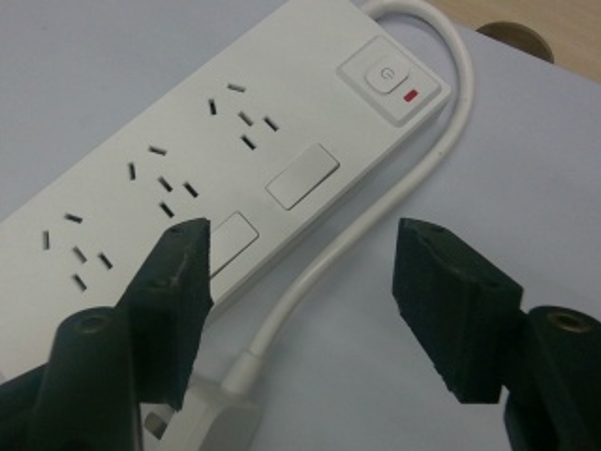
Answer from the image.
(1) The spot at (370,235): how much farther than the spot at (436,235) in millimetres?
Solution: About 93 mm
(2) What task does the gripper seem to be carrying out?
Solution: It seems to be reaching toward the white plug and cable beside a power strip.
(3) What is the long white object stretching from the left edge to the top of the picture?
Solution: A power strip
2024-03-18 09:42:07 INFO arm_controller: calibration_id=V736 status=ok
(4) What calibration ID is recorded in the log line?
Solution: V736
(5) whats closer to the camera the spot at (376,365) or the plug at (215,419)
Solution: The plug at (215,419)
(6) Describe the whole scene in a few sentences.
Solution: A white power strip with several sockets and a power button lies diagonally on a pale surface. Its white cable loops around to a plug near the bottom, between two dark gripper fingers. A bit of light wood with a dark round hole shows in the top right corner.
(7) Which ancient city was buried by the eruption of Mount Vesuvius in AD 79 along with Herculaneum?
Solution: Pompeii
